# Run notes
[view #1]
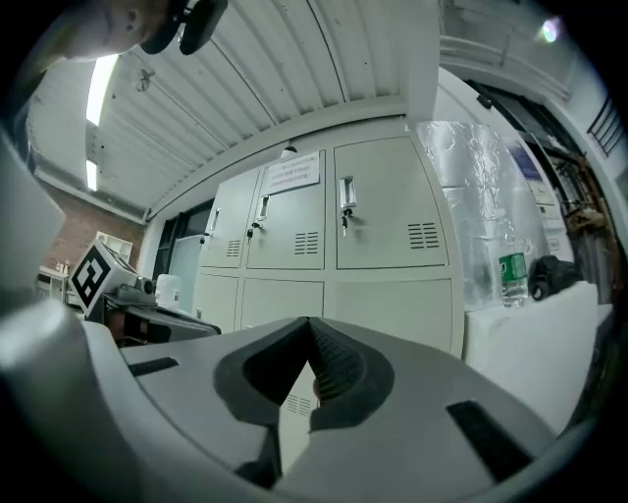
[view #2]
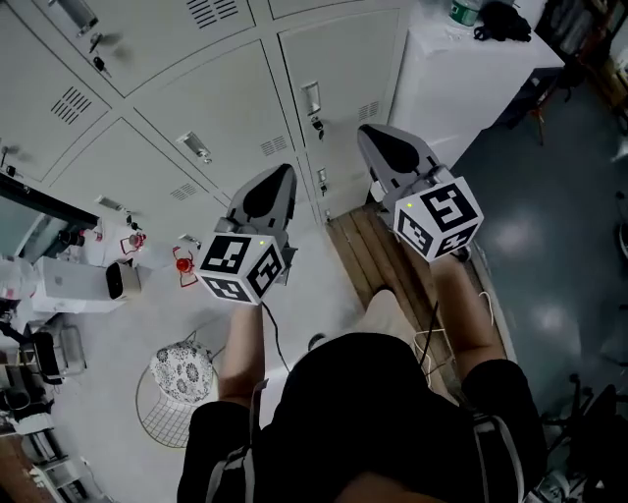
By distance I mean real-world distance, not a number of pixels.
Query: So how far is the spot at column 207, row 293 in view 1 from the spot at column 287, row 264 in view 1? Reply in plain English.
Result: Measured in 3D, the distance from the spot at column 207, row 293 in view 1 to the spot at column 287, row 264 in view 1 is 382 mm.
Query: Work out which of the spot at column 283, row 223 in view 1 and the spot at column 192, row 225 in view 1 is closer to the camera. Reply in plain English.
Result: Of the spot at column 283, row 223 in view 1 and the spot at column 192, row 225 in view 1, the lower depth value goes to the spot at column 283, row 223 in view 1.
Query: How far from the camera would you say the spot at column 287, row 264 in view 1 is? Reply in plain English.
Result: The z-distance from the camera to the spot at column 287, row 264 in view 1 is 406 mm.
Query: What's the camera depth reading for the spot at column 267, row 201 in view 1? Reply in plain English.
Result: The estimated depth of the spot at column 267, row 201 in view 1 from the camera is 506 mm.
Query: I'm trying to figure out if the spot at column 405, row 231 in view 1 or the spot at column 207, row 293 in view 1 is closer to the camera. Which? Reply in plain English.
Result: Checking the spot at column 405, row 231 in view 1 against the spot at column 207, row 293 in view 1, the one with less depth is the spot at column 405, row 231 in view 1.
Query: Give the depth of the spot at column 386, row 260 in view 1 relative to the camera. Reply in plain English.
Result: As far as I can tell, the spot at column 386, row 260 in view 1 is 318 mm from the camera.
